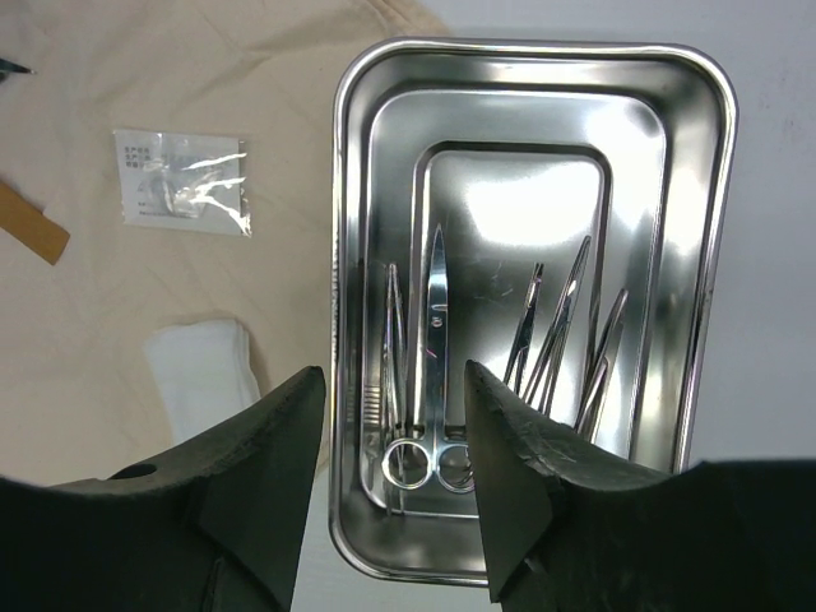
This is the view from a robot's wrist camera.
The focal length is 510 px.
**how far r the fingers from the brown strip at (x=23, y=222)**
Approx. 0.240 m.

**Robot self-check: advance 0.039 m in gripper direction; still short of the cloth at (x=199, y=362)? Write 1 for yes and 0 for no.**
1

**Distance between end-effector fingertips and the tray at (x=525, y=149)?**
Approx. 0.146 m.

